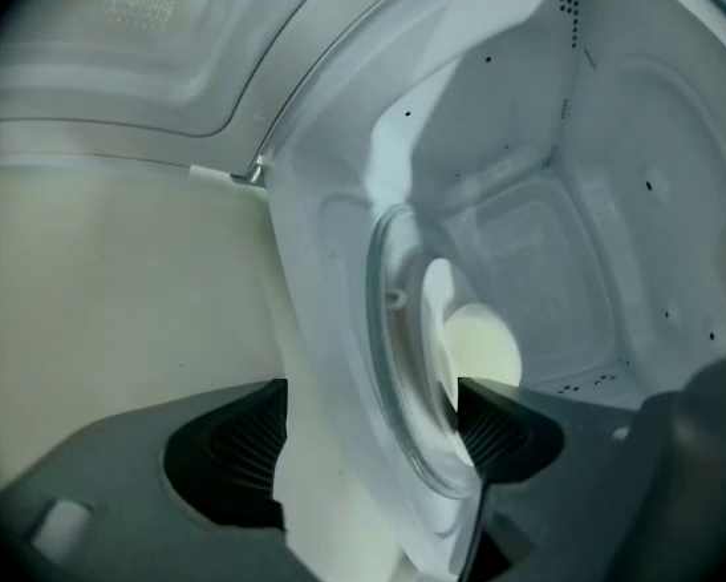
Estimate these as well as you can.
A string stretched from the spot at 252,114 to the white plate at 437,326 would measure 149 millimeters.
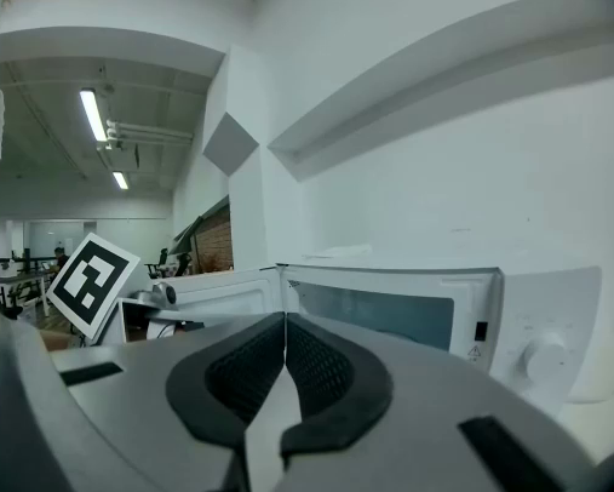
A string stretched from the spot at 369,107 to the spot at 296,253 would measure 636 millimeters.
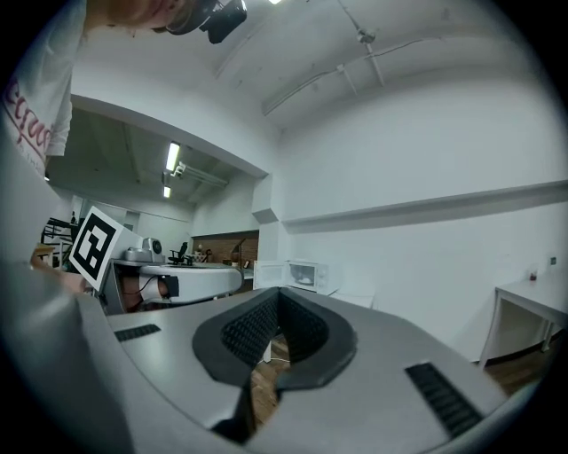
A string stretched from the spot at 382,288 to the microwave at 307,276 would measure 696 millimeters.
